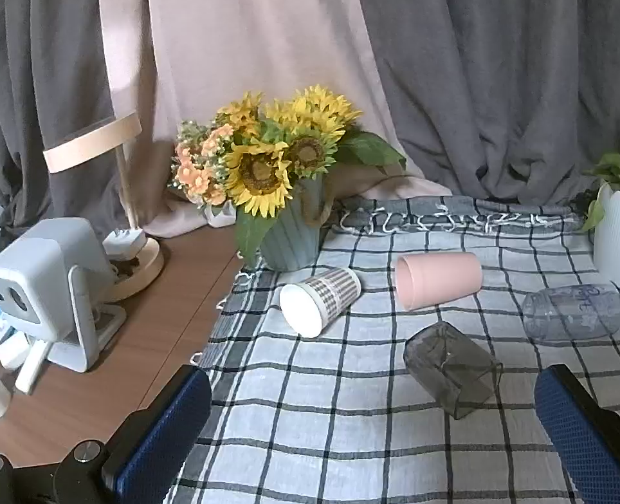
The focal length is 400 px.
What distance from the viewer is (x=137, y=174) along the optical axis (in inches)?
30.76

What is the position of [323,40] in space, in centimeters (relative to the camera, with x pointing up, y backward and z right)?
(33.5, -56.6, 1.1)

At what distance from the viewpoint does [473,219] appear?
656 millimetres

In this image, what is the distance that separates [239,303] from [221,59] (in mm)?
398

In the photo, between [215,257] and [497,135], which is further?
[215,257]

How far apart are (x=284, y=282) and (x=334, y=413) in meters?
0.263

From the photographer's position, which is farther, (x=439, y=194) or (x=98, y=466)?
(x=439, y=194)

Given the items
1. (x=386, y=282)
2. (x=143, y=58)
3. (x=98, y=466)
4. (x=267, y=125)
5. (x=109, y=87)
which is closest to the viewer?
(x=98, y=466)

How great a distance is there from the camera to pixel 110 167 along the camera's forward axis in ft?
2.823

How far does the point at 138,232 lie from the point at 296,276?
0.343 metres

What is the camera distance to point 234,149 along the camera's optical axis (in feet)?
1.509

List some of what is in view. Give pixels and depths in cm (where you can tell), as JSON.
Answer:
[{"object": "dark smoky square cup", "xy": [451, 371], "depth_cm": 40.4}, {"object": "clear glass", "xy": [572, 311]}, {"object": "lamp", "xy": [95, 143], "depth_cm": 52.2}, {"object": "patterned paper cup", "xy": [319, 300], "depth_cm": 48.0}, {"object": "pink cup", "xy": [438, 279], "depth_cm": 48.6}, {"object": "checked cloth", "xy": [377, 463], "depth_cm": 34.0}]

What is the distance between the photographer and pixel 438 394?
1.280 feet

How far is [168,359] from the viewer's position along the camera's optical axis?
511 mm

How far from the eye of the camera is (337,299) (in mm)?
502

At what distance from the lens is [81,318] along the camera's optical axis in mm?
478

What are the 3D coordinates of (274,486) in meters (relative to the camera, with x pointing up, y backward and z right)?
(-0.225, -0.335, -0.042)

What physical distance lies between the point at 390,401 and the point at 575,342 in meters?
0.253
